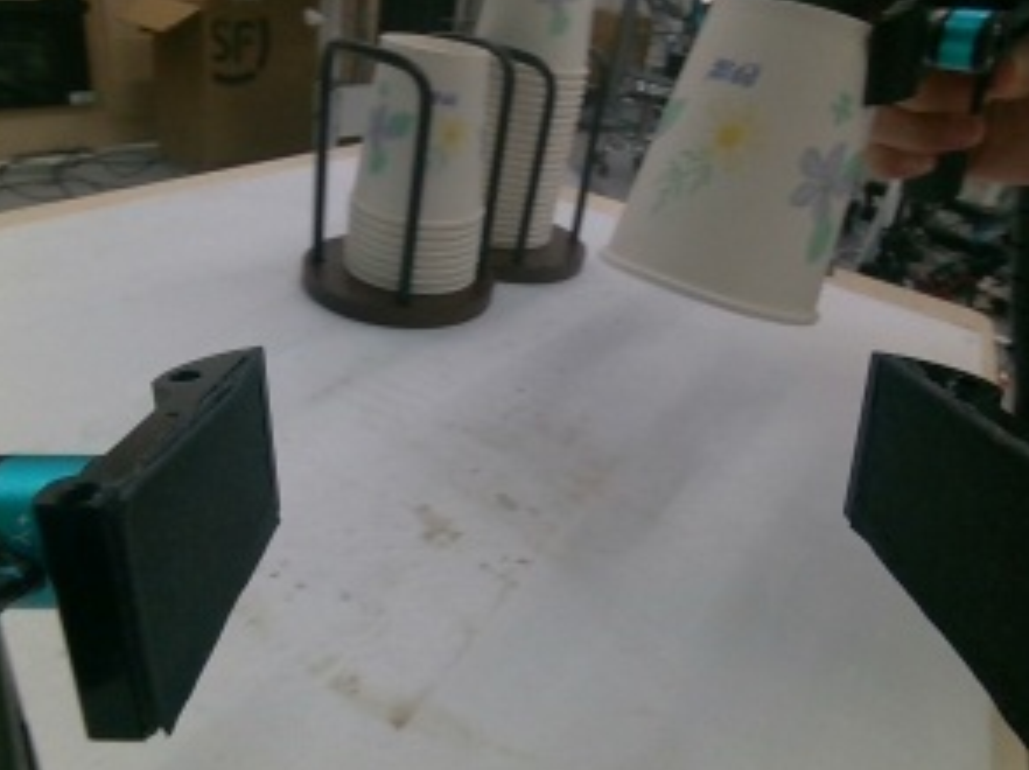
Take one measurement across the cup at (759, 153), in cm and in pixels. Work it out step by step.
Physical size ≈ 5.8 cm
Edge pixels: (659, 124), (854, 182)
Size in pixels = √((854 - 659)² + (182 - 124)²) = 203 px
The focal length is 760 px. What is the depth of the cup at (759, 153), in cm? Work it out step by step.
Depth = focal length · physical size / size in pixels = 760 · 5.8 / 203 = 21.7 cm
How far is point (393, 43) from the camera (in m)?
0.355
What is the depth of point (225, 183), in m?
0.541
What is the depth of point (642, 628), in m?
0.236
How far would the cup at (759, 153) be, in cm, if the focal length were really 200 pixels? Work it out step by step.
Depth = focal length · physical size / size in pixels = 200 · 5.8 / 203 = 5.7 cm
